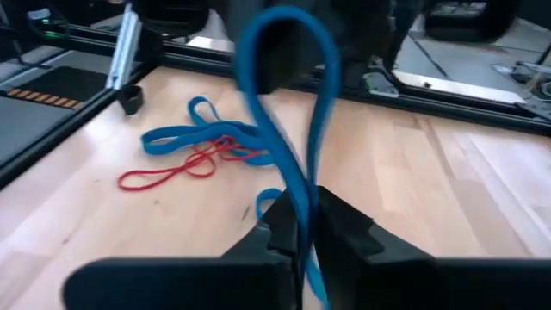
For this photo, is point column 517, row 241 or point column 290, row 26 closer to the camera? point column 290, row 26
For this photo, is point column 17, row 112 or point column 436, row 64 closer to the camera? point column 17, row 112
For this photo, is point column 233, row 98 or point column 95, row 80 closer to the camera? point column 233, row 98
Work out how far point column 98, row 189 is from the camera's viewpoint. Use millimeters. ~277 millimetres
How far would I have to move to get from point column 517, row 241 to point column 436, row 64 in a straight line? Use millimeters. ~3730 millimetres
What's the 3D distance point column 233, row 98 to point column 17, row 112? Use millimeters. ~1899 millimetres
